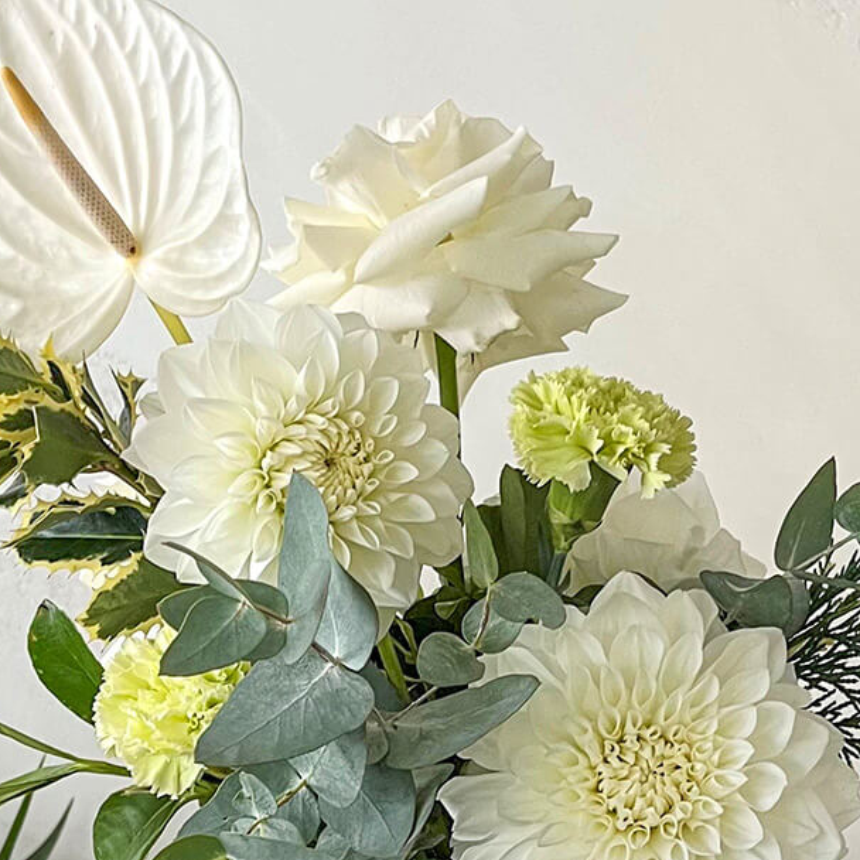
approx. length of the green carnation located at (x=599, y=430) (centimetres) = 5.3
